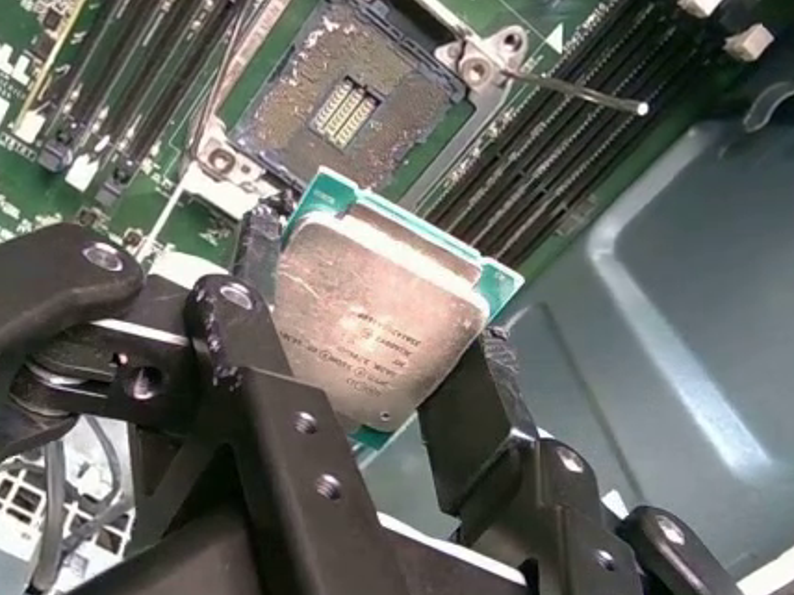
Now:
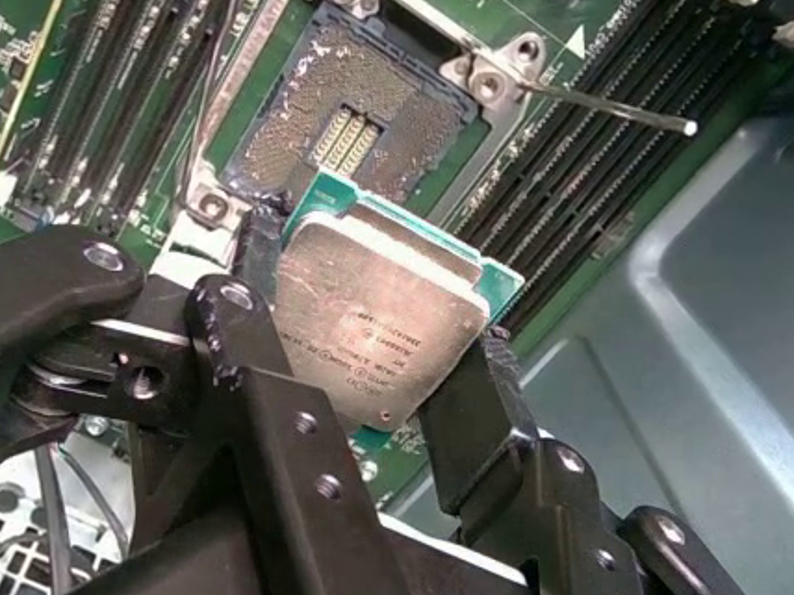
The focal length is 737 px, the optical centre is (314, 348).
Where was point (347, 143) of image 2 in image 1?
[347, 112]
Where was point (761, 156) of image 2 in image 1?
[707, 153]
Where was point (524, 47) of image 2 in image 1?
[509, 38]
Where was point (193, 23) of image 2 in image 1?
out of view
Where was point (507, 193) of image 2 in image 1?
[485, 169]
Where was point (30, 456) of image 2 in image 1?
hidden
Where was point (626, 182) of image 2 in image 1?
[590, 168]
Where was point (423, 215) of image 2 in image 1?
[409, 184]
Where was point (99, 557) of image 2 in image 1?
[81, 491]
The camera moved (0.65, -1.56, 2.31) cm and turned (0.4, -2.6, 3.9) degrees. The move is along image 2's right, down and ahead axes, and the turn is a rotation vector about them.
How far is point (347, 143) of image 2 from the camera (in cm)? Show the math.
Match in image 1: (347, 112)
Lens distortion: small
Corrected for the turn = (347, 112) rotated by (-0.4, 2.6, -3.9) degrees = (364, 114)
Disparity in y = 114 − 143 = -29 px
Pixels from centre = 114 − 348 = -234 px
Depth = (focal length × move down − pixels from centre × move ahead) ÷ disparity = (737 × (-1.56) − (-234) × 2.31) ÷ (-29) = (-1149.72 − (-540.54)) ÷ (-29) = -609.18 ÷ (-29) = 21.0 cm
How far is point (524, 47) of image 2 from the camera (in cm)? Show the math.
Match in image 1: (509, 38)
Lens distortion: small
Corrected for the turn = (509, 38) rotated by (-0.4, 2.6, -3.9) degrees = (523, 26)
Disparity in y = 26 − 47 = -21 px
Pixels from centre = 26 − 348 = -322 px
Depth = (focal length × move down − pixels from centre × move ahead) ÷ disparity = (737 × (-1.56) − (-322) × 2.31) ÷ (-21) = (-1149.72 − (-743.82)) ÷ (-21) = -405.9 ÷ (-21) = 19.3 cm
